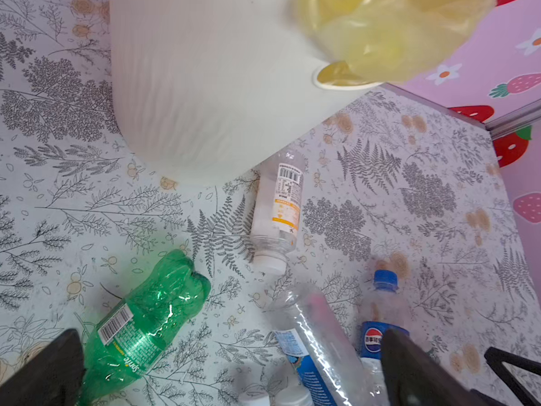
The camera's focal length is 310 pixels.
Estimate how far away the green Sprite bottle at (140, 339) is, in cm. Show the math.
Physical size ≈ 5.9 cm
Edges: (111, 310), (159, 357)
Size in pixels = sqrt((159 - 111)^2 + (357 - 310)^2) = 67 px
Distance from the camera = focal length * physical size / size in pixels = 310 * 5.9 / 67 = 27.3 cm
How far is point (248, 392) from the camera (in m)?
0.328
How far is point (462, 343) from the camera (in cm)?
50.0
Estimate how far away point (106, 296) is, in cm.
32.2
